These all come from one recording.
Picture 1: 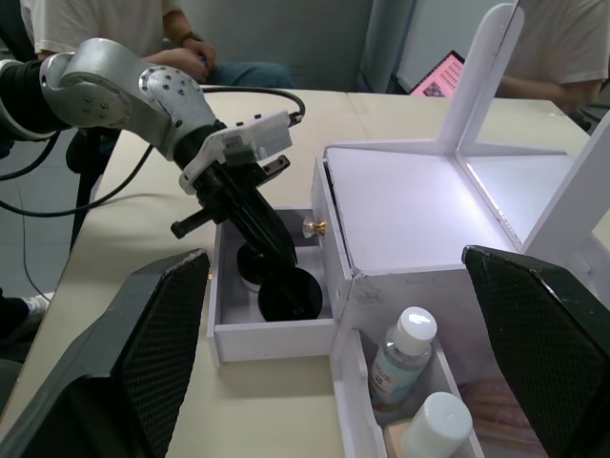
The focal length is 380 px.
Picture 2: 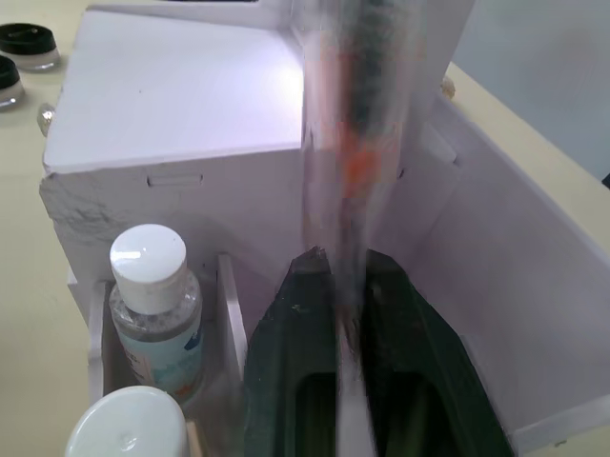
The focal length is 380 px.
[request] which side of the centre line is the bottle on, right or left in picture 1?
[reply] right
